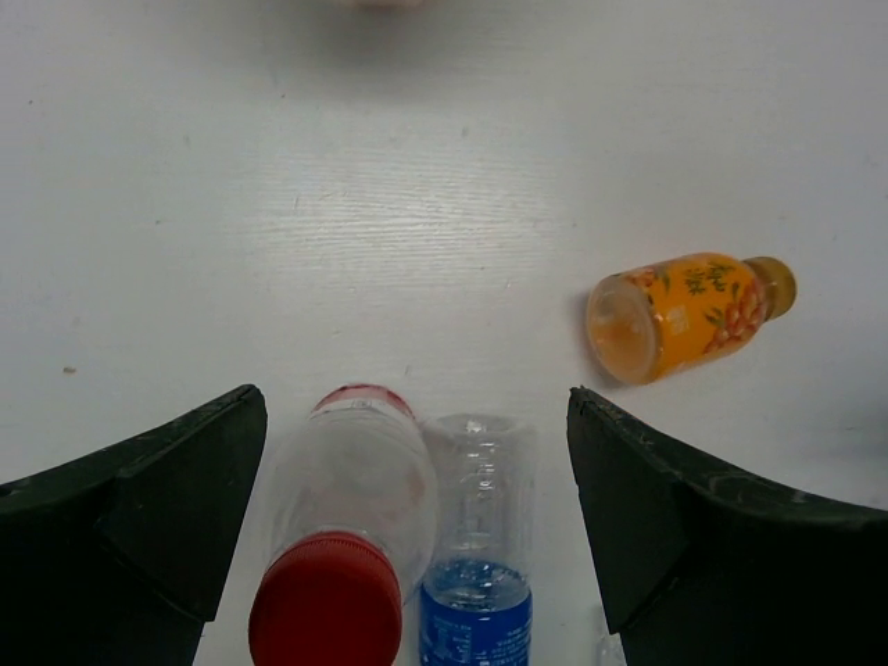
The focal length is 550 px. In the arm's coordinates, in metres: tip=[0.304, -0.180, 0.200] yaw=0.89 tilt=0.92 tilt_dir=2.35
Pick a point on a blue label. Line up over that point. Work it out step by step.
Blue label: pixel (454, 637)
Where the gripper would land: (383, 374)
Offset right in the image ≈ 0.034 m
Offset up in the image ≈ -0.134 m
Image right, in the arm's axes = (cos(yaw), sin(yaw)) = (cos(0.89), sin(0.89)) = (0.629, 0.777)
Image up, in the arm's axes = (-sin(yaw), cos(yaw)) = (-0.777, 0.629)
Move = offset right × image right + offset up × image up = 0.034 × (0.629, 0.777) + (-0.134) × (-0.777, 0.629) = (0.126, -0.058) m
Target = tip + move = (0.304, -0.180) + (0.126, -0.058) = (0.430, -0.238) m
Distance to move = √(0.126² + (-0.058)²) = 0.139 m
Lined up before moving (within 0.02 m)? 0.139 ≥ 0.02, so no
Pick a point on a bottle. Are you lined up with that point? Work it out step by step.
Bottle: pixel (668, 318)
Where the gripper would land: (383, 374)
Offset right in the image ≈ 0.139 m
Offset up in the image ≈ 0.032 m
Image right, in the arm's axes = (cos(yaw), sin(yaw)) = (cos(0.89), sin(0.89)) = (0.629, 0.777)
Image up, in the arm's axes = (-sin(yaw), cos(yaw)) = (-0.777, 0.629)
Move = offset right × image right + offset up × image up = 0.139 × (0.629, 0.777) + 0.032 × (-0.777, 0.629) = (0.063, 0.128) m
Target = tip + move = (0.304, -0.180) + (0.063, 0.128) = (0.367, -0.052) m
Distance to move = √(0.063² + 0.128²) = 0.143 m
Lined up (within 0.02 m)? 0.143 ≥ 0.02, so no
